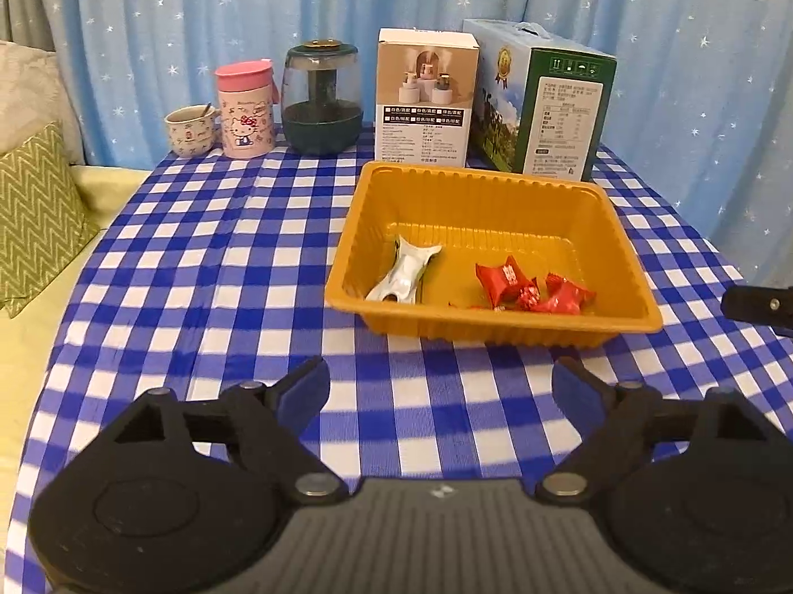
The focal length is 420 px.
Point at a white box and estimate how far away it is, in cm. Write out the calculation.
Location: (425, 69)
Edge pixels: (376, 94), (473, 100)
Size in pixels = √((473 − 376)² + (100 − 94)²) = 97 px
Real size ≈ 13.1 cm
Distance = focal length × real size ÷ size in pixels = 420 × 13.1 ÷ 97 = 56.7 cm
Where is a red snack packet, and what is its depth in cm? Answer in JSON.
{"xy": [501, 282], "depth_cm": 38.1}
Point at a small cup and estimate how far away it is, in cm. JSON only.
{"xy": [190, 128], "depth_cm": 54.6}
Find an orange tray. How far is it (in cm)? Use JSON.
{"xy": [564, 228], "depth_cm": 48.0}
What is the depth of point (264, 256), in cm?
41.6
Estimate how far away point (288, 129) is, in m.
0.58
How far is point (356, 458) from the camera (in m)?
0.27
